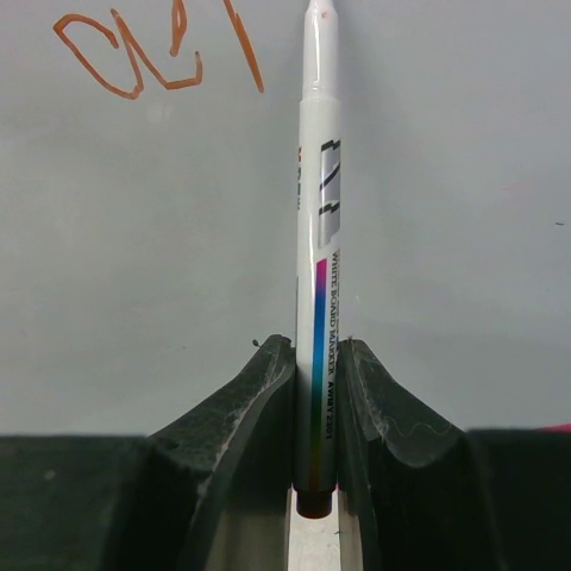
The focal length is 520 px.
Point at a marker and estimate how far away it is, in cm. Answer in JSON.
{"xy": [317, 338], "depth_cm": 12.2}
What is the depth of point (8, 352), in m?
0.205
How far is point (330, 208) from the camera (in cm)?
12.6
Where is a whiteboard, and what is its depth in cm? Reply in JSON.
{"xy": [61, 165], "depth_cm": 15.6}
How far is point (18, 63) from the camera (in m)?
0.138
